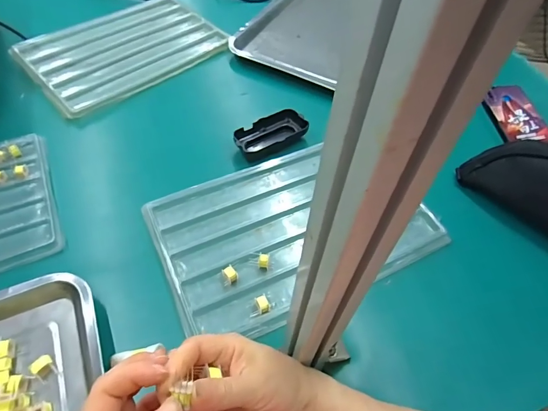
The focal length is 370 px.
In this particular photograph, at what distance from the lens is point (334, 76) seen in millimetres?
887

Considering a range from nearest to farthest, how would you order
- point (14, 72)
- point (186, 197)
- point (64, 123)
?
point (186, 197) < point (64, 123) < point (14, 72)

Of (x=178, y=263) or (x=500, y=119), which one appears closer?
(x=178, y=263)

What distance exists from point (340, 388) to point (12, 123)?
1.935ft

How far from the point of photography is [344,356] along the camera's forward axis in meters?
0.369

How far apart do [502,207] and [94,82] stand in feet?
2.094

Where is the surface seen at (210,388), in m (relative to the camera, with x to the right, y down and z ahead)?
(-0.040, 0.113, 0.230)

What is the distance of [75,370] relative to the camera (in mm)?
349

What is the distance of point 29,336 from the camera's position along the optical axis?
36.7 centimetres

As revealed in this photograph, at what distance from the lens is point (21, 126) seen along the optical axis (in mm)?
559

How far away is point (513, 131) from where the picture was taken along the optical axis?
56.7 cm

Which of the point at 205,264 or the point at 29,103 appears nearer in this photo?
the point at 205,264

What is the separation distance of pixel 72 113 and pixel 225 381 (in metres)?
0.496

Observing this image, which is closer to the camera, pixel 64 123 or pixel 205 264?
pixel 205 264

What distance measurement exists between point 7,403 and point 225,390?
0.208 metres

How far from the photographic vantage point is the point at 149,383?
220 millimetres

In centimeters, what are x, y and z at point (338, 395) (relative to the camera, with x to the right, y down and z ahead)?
(4.9, 14.4, 28.3)

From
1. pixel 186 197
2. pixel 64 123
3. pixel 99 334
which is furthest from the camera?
pixel 64 123

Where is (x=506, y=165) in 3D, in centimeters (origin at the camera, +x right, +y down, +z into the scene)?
(28.9, -4.9, 46.5)

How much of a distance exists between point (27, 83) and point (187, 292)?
475 millimetres

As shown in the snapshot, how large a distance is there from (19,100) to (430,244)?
0.644 meters

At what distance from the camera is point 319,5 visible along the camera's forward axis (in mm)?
852

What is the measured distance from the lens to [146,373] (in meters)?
0.221
